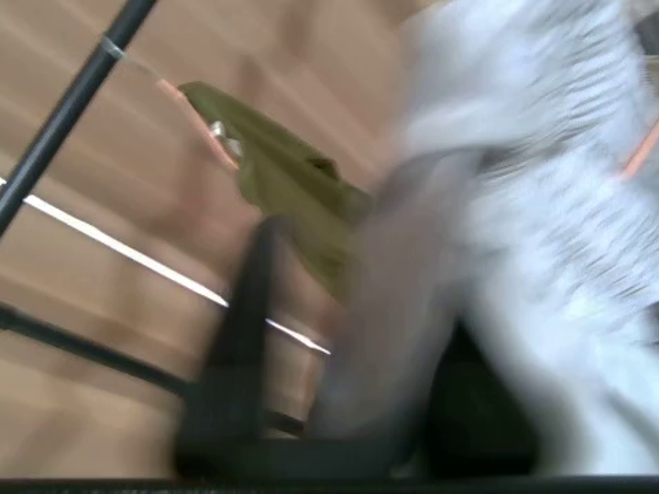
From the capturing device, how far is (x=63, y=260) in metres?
0.64

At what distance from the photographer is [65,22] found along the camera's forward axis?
0.56 meters

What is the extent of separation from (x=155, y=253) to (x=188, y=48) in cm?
33.1

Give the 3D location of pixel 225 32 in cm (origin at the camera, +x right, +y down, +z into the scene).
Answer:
(-17.0, -35.4, 71.8)

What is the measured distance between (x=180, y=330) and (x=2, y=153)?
0.39 metres

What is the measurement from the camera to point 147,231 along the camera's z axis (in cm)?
70.2

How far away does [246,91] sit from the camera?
76.6 centimetres

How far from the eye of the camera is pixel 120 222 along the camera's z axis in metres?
0.67

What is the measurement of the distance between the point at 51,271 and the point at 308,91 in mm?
541

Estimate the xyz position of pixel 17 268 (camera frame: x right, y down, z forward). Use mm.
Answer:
(-446, 30, 601)

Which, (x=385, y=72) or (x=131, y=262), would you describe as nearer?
(x=131, y=262)

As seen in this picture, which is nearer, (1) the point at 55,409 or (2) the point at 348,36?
(1) the point at 55,409

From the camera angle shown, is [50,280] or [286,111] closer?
[50,280]

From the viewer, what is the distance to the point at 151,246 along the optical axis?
27.95 inches

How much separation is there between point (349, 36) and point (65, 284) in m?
0.68

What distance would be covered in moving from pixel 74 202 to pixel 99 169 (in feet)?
0.20

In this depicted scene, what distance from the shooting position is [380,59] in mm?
937

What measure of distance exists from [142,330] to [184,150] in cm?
31.2

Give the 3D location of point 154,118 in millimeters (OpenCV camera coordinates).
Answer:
(-274, -203, 681)

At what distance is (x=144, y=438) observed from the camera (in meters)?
0.78

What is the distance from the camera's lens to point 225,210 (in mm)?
790
